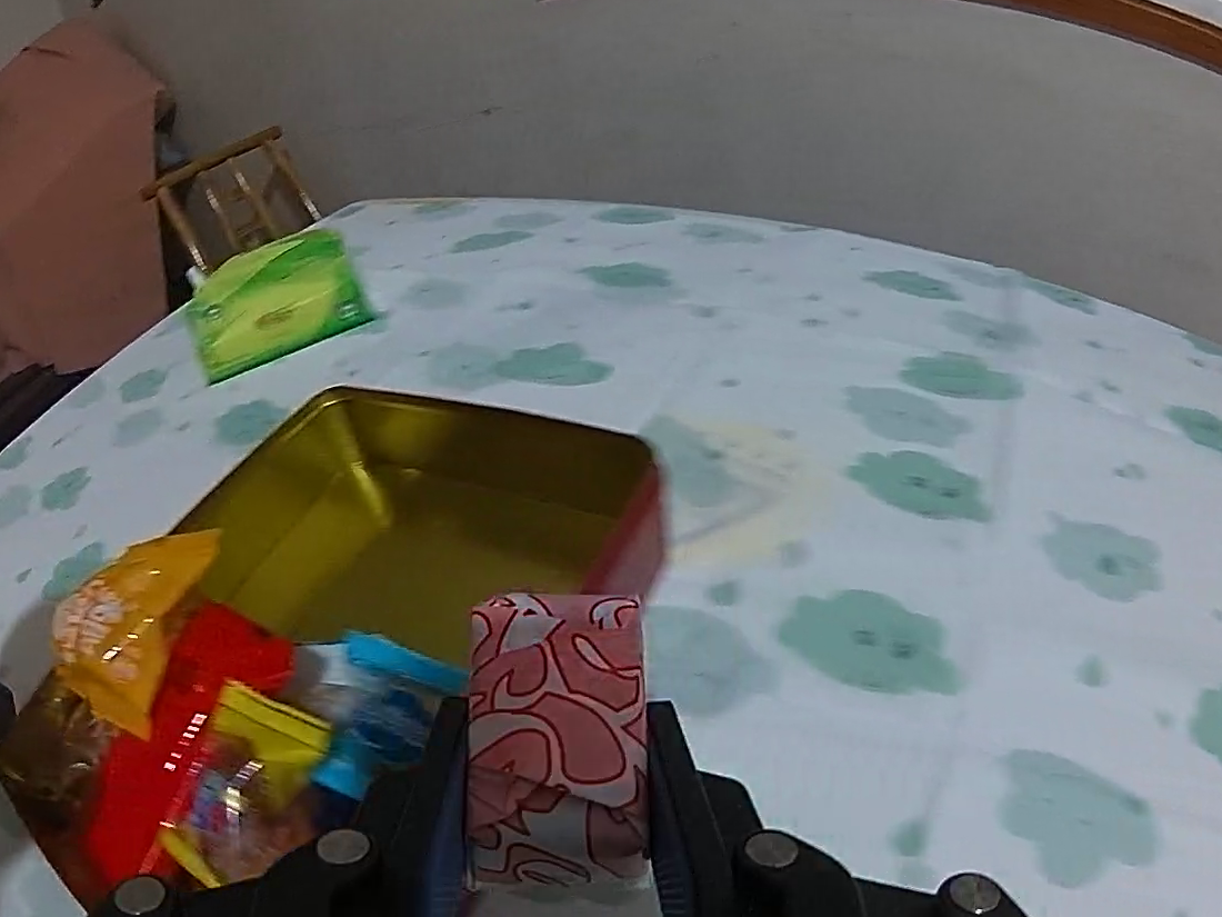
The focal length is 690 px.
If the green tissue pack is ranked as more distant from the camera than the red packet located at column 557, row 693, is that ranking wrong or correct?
correct

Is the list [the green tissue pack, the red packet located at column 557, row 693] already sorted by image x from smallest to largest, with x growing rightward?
yes

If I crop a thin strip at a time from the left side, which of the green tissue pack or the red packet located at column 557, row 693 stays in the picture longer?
the red packet

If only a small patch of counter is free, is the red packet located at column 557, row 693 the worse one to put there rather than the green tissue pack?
no

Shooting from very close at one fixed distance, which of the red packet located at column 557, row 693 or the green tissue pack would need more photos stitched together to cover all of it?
the green tissue pack

